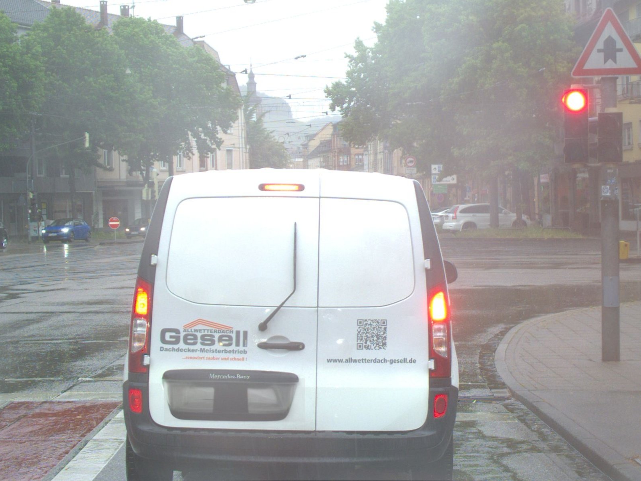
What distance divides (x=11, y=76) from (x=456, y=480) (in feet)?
246

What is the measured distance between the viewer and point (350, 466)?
678cm

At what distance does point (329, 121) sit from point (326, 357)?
1.17 meters

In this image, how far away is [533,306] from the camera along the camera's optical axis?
22.7ft

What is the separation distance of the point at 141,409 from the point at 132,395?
0.33ft

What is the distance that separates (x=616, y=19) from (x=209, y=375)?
361 inches

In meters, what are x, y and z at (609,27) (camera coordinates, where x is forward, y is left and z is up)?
(14.52, -3.06, 2.24)

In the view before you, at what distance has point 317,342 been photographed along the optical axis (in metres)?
6.83

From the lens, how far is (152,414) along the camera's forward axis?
694cm

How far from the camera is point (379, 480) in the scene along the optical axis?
267 inches

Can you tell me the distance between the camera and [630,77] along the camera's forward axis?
1465 cm

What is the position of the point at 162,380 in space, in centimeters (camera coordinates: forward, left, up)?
(692, 79, -70)

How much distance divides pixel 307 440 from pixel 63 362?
1264 millimetres

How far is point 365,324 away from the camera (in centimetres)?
682

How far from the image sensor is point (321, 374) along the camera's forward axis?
6.81 metres

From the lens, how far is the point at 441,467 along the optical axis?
22.2ft

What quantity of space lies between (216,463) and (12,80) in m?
74.9

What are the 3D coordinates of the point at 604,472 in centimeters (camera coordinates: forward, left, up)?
(838, -174, -141)
